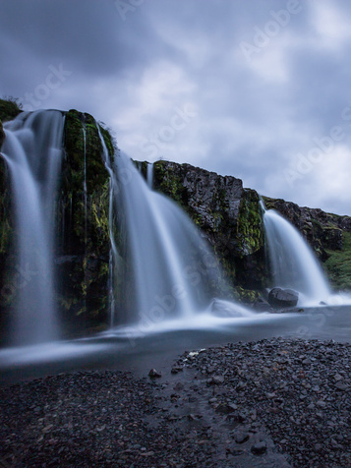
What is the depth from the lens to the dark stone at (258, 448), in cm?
332.2
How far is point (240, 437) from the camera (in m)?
3.561
